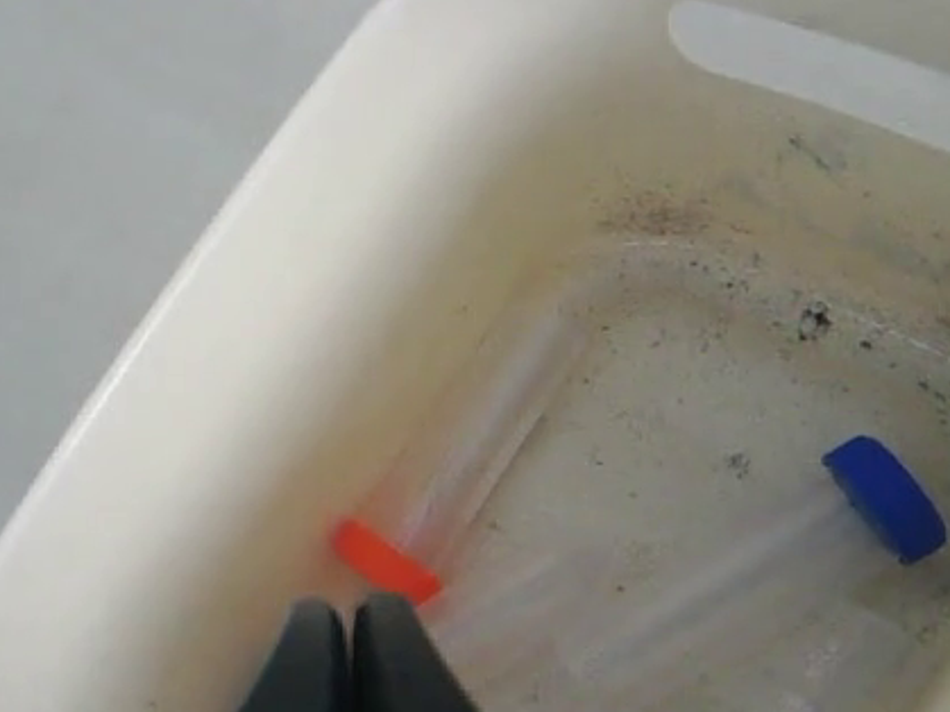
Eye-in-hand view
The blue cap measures 1.7 cm across.
